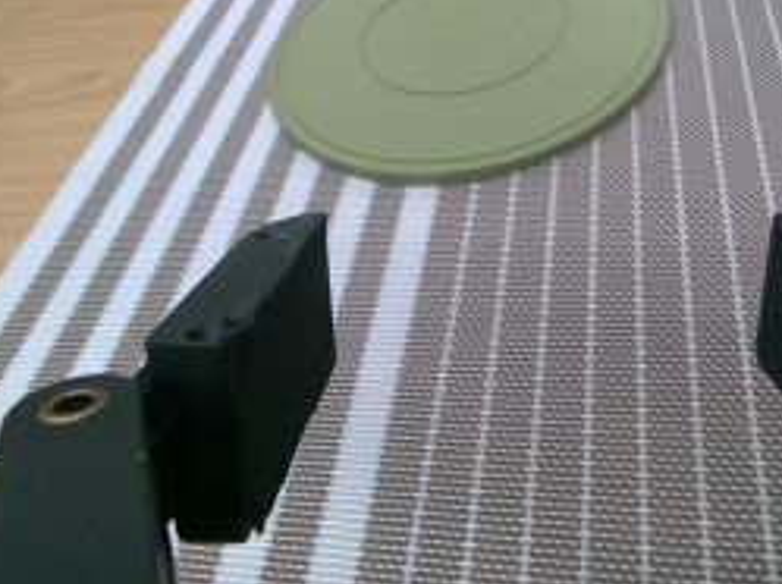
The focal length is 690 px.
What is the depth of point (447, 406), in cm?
17.4
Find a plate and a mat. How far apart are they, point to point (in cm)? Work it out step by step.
Plate: pixel (466, 54), depth ≈ 26.2 cm
Mat: pixel (566, 343), depth ≈ 18.0 cm
Gap in the image plane ≈ 10.0 cm
Depth gap = 26.2 - 18.0 = 8.2 cm
Straight-line distance = √(gap in the image plane² + depth gap²) = √(10.0² + 8.2²) = 12.9 cm
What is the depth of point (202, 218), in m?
0.235
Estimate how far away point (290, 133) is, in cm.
25.1
